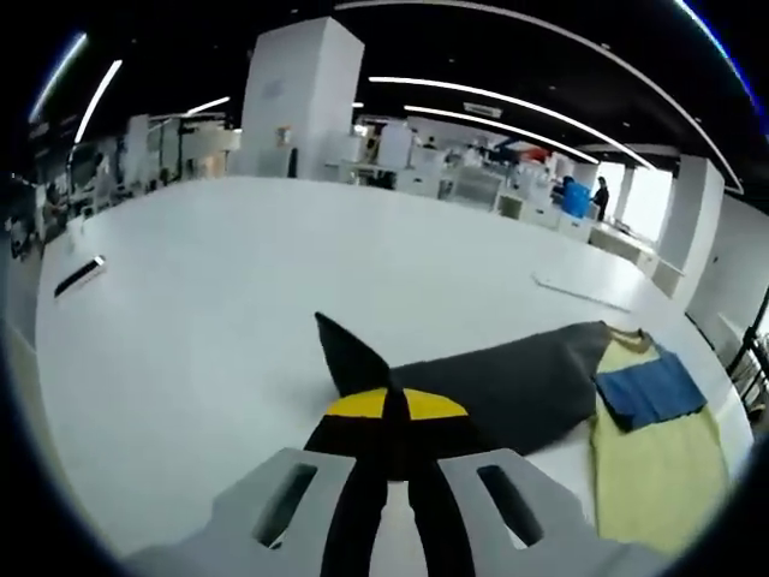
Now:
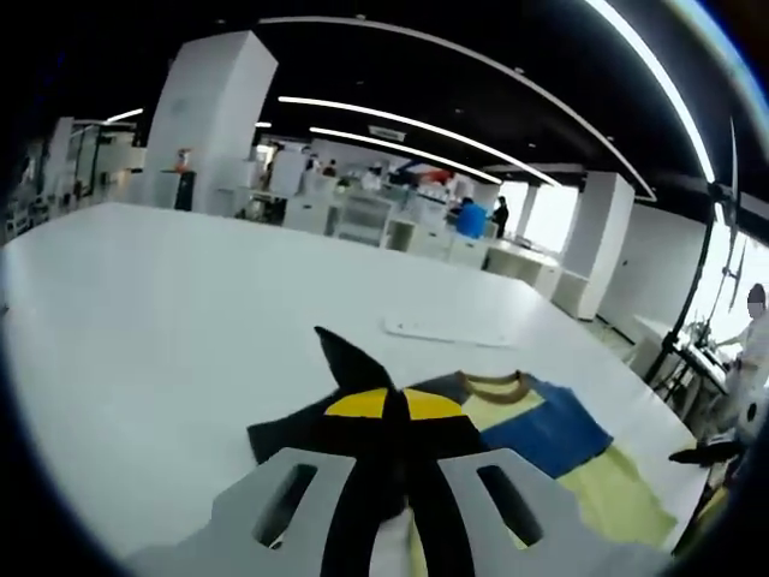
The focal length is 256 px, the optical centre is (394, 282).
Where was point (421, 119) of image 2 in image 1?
[515, 96]
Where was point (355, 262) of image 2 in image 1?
[489, 226]
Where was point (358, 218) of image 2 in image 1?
[469, 192]
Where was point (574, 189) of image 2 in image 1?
[669, 173]
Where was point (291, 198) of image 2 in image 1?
[401, 172]
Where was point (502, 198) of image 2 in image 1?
[602, 179]
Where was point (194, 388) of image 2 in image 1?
[383, 316]
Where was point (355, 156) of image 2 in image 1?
[452, 133]
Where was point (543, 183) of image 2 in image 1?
[639, 165]
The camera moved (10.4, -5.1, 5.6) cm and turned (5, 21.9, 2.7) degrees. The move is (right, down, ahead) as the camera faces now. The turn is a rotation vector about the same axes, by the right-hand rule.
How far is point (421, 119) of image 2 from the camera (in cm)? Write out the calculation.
Same point in image 1: (515, 96)
Lens distortion: too large to triangulate
Estimated depth ≈ 454.2 cm
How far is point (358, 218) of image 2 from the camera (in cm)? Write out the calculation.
Same point in image 1: (469, 192)
Lens distortion: small
With the camera's turn undone = (469, 192) rotated by (-5, -21.9, -2.7) degrees = (365, 218)
Shift in x = 365 − 358 = 7 px, too small to triangulate
Estimated depth ≈ 216.6 cm
